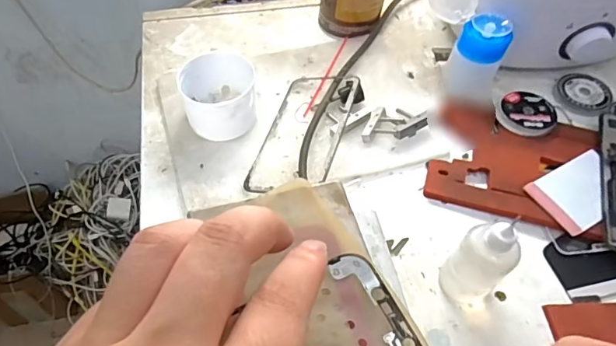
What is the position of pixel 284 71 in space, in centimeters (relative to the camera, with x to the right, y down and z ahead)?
(-2.5, -9.9, 47.1)

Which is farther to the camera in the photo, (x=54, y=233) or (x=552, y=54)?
(x=54, y=233)

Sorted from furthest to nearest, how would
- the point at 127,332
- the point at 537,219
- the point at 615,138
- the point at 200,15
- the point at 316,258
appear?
the point at 200,15
the point at 615,138
the point at 537,219
the point at 316,258
the point at 127,332

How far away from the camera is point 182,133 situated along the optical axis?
42.0cm

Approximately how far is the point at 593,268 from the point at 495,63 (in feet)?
0.607

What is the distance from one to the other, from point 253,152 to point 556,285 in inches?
9.90

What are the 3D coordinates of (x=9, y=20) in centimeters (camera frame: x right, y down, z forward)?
(-46.2, -23.7, 68.9)

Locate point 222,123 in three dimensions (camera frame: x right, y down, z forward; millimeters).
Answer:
(-73, -42, 401)

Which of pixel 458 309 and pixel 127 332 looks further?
pixel 458 309

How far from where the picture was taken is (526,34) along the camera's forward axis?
1.469 feet

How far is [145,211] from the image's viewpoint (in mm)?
379

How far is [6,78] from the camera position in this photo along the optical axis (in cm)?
80.3

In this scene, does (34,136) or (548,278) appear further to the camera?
(34,136)

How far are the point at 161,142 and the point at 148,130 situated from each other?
0.065 feet

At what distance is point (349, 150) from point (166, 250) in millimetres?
300

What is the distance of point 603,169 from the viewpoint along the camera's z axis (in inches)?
16.59

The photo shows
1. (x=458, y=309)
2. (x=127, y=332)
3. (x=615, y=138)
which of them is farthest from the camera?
(x=615, y=138)

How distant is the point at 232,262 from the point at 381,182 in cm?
29.2

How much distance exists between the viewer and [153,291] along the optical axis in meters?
0.130

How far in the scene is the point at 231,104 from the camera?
39.2 cm

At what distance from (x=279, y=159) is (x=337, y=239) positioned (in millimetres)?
206

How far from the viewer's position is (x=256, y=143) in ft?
1.375

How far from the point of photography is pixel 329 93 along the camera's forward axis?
44.9cm
